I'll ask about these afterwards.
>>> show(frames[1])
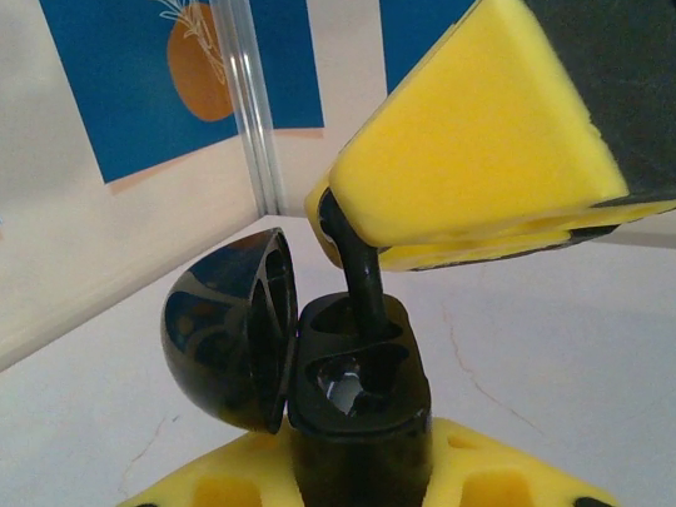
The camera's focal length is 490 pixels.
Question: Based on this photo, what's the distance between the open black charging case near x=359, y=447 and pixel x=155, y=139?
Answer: approximately 67.3 centimetres

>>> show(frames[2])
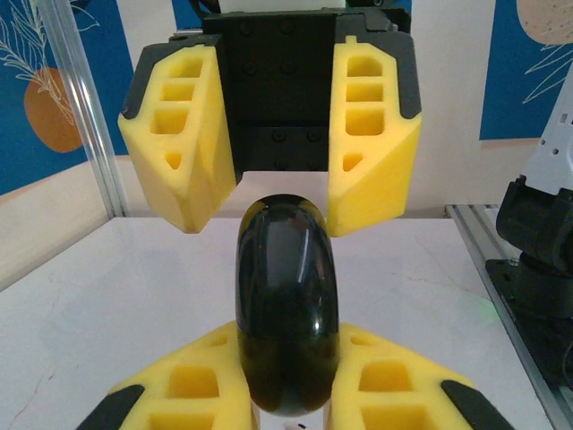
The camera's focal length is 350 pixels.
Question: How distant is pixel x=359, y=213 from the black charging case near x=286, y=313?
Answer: approximately 4.2 centimetres

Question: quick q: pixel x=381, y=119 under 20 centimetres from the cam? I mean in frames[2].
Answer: yep

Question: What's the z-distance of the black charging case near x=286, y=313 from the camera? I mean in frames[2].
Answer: approximately 6.0 centimetres

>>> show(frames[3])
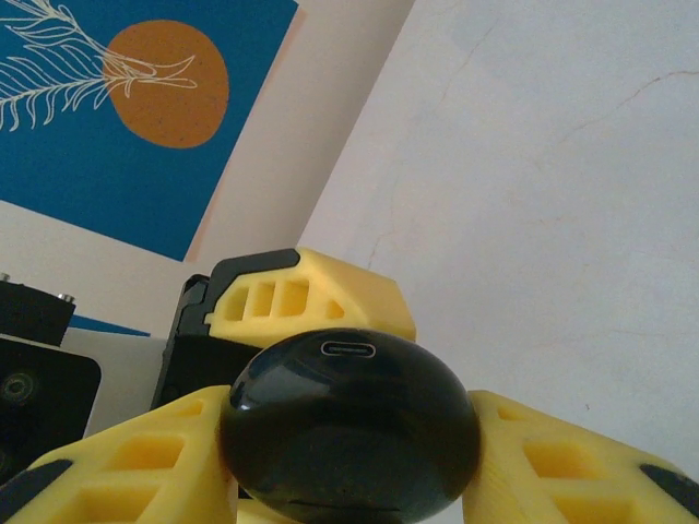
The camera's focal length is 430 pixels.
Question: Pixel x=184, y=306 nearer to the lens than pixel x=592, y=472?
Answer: nope

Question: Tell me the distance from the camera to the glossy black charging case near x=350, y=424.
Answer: approximately 6.9 centimetres

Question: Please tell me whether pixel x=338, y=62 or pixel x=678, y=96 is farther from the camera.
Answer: pixel x=338, y=62

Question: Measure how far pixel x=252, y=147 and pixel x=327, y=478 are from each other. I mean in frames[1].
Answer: approximately 78.3 centimetres

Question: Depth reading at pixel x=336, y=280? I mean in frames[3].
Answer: approximately 11.5 centimetres

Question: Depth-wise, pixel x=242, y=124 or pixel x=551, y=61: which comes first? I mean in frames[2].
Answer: pixel x=242, y=124

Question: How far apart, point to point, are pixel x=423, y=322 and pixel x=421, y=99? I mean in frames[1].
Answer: approximately 41.1 centimetres

